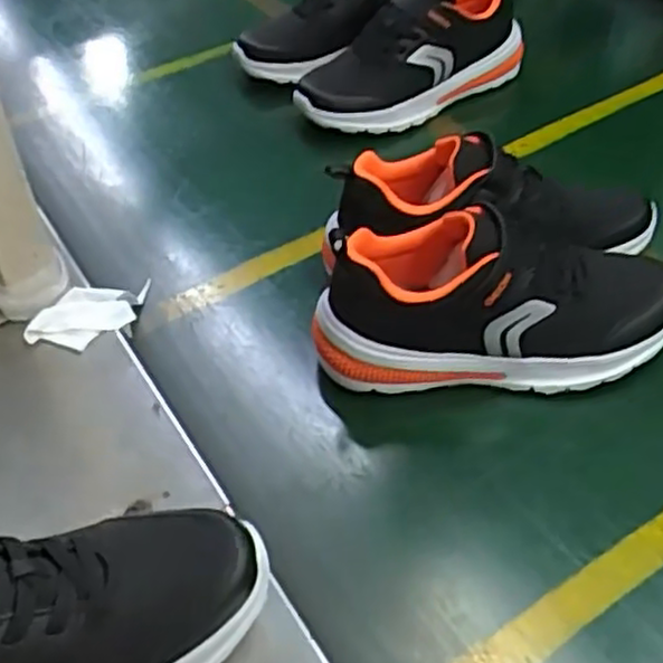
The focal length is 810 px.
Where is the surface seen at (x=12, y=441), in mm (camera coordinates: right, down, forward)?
(-220, 76, 554)

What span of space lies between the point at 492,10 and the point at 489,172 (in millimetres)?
351

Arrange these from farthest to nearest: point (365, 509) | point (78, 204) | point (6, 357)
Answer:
point (78, 204), point (6, 357), point (365, 509)

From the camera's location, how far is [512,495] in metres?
0.539

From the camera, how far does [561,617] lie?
46.8cm

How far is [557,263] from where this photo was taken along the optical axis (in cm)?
56.8

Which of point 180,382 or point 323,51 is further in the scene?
point 323,51

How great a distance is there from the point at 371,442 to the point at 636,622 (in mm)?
205

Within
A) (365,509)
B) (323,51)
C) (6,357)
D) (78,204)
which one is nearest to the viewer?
(365,509)

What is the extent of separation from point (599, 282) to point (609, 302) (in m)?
0.022

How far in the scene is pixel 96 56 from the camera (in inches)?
38.84

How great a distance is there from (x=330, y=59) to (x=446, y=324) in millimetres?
438

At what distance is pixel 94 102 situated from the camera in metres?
0.910

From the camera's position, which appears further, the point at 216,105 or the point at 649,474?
the point at 216,105

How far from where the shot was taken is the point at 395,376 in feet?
1.845

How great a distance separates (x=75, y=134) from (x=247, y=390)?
42.8cm

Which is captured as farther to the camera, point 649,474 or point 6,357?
point 6,357

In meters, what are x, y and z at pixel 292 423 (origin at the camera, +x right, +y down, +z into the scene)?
(-0.028, 0.064, 0.573)

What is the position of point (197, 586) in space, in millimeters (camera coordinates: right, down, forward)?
(-66, 124, 398)

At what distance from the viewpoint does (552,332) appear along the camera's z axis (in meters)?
0.546

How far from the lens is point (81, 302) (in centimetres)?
60.7

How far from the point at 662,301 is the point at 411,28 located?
390 millimetres

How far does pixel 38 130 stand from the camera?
855 millimetres
